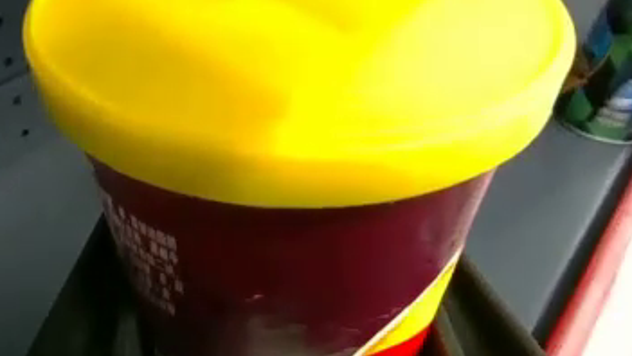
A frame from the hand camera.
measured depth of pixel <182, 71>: 6 centimeters.
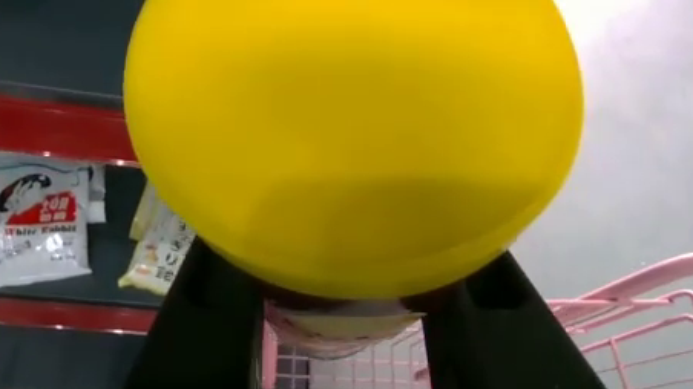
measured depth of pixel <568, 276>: 166 centimeters.
